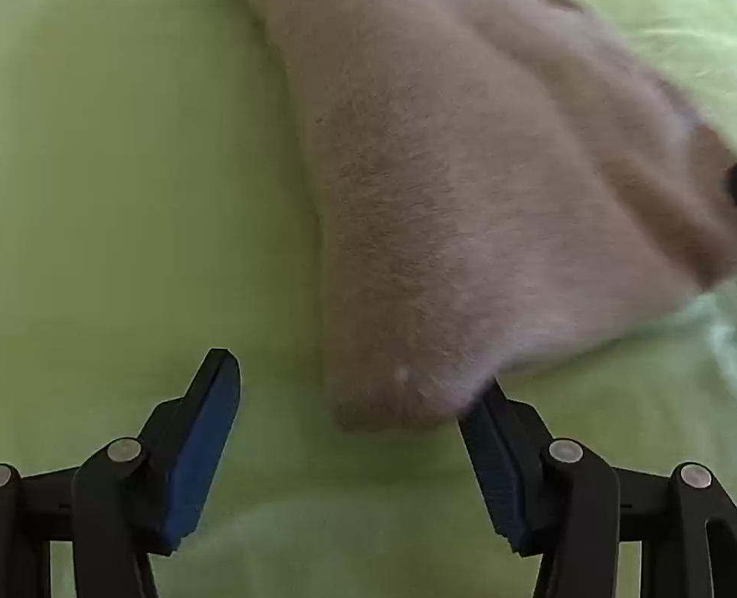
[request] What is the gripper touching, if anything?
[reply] Its right finger appears to be touching the lower edge of a fuzzy brown cloth.
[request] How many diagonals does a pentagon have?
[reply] A pentagon has five diagonals.
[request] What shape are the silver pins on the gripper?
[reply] The silver pins are round.
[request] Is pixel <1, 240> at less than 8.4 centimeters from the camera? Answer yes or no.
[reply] no
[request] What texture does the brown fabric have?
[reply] Soft and fuzzy, like fleece
